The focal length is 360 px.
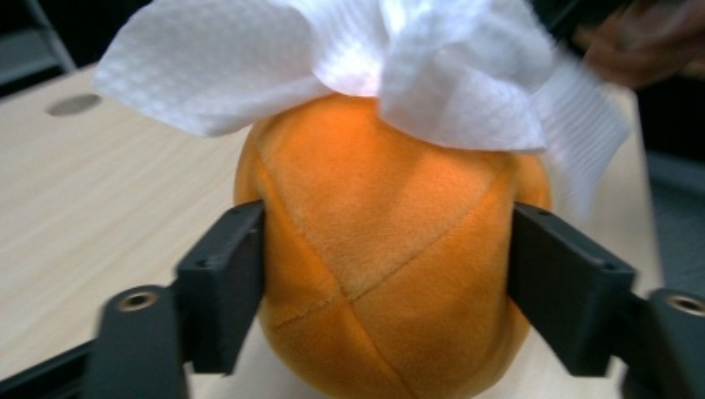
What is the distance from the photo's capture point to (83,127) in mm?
336

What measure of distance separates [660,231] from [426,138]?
130.0 centimetres

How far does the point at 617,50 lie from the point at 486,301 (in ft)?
0.46

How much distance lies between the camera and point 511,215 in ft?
0.29

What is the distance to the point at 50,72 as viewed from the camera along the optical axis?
1.58 meters

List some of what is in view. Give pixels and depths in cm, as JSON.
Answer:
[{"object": "orange ball", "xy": [391, 275], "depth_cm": 7.7}]

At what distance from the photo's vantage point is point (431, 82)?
0.08 meters

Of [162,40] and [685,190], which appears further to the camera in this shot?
[685,190]

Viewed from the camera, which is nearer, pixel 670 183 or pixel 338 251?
pixel 338 251

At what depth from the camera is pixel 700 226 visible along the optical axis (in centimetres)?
104.0

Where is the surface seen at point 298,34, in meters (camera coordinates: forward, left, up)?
(0.085, 0.012, 0.039)

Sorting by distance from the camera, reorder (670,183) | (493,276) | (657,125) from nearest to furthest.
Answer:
(493,276), (657,125), (670,183)

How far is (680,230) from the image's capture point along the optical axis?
103.7 centimetres

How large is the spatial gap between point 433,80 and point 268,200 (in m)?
0.05

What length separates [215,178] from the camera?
0.885ft

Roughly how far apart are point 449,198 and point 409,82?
1.05 inches

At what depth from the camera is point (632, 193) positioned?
0.24m

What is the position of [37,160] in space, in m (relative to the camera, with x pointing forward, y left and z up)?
(0.298, 0.262, 0.032)
